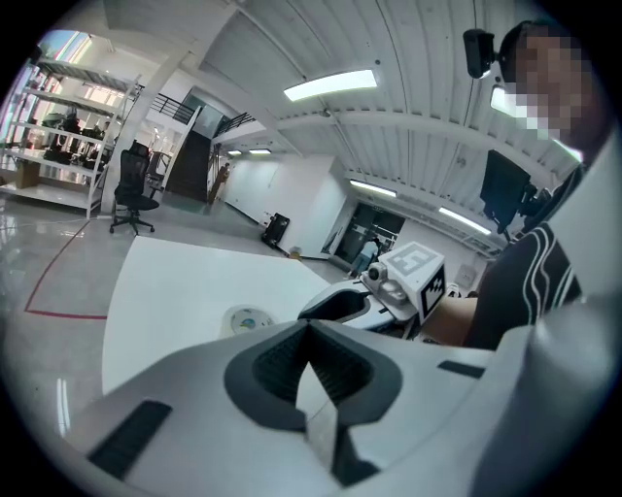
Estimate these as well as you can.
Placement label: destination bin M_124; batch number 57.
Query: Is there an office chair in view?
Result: Yes, there is.
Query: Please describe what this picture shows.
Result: A wide-angle view from a gripper shows a spacious indoor workspace in which a person stands beside a white table, with a second gripper-like device nearby.
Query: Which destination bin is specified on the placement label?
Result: The specified destination bin is M_124.
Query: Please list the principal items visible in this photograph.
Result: The photograph shows a white table, a black office chair, metal shelving, a round object on the table, a gripper with a patterned marker, a person, and ceiling lights.
Query: What is the depth value of the spot at [191, 135]? Round it.
Result: Approx. 4.3 metres.
Query: which one is more distant the spot at [293, 122] or the tape located at [245, 317]
Result: The spot at [293, 122].
